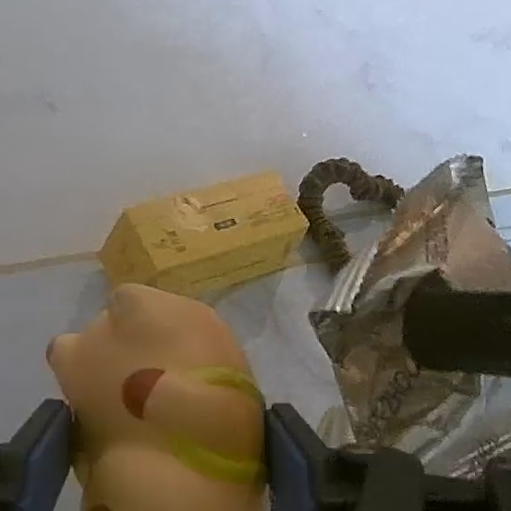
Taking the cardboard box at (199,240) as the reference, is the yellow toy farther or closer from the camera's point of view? Closer.
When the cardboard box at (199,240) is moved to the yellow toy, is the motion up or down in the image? Down.
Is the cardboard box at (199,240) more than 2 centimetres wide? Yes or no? Yes.
